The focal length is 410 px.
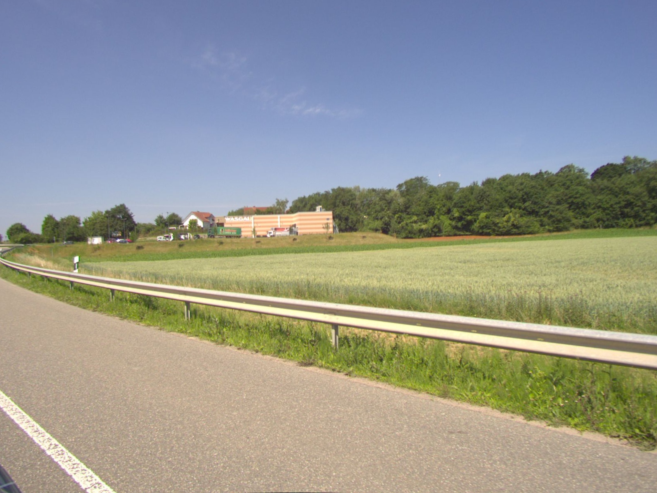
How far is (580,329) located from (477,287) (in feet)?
11.5

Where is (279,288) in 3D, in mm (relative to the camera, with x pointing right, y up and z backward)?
(-2212, -1835, -18191)

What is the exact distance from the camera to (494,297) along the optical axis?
12291 millimetres

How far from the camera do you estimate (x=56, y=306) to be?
11153 mm

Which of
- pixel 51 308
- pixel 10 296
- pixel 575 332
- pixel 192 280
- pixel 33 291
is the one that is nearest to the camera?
pixel 575 332

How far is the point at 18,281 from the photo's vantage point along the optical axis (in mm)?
18820

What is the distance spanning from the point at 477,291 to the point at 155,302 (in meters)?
9.38

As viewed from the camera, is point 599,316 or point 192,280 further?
point 192,280

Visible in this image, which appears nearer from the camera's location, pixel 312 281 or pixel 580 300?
pixel 580 300

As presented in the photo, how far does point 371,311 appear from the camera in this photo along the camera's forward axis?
1359 cm

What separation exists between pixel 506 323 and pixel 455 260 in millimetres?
18470

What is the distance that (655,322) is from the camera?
1002 centimetres

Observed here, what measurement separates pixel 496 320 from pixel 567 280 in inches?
245

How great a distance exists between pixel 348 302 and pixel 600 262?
1635 cm

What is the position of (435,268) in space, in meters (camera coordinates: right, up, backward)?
(5.94, -1.18, -23.37)

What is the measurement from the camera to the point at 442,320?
1198cm

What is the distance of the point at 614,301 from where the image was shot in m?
10.8

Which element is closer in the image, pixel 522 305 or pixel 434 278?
pixel 522 305

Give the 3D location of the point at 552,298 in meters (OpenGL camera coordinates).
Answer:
(5.72, -1.29, -11.00)

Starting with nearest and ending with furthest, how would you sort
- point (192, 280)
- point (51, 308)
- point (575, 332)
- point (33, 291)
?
point (575, 332) < point (51, 308) < point (33, 291) < point (192, 280)

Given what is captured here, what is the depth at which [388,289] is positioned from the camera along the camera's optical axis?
14.6 meters

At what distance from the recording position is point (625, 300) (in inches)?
412

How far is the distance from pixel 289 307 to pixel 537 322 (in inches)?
309
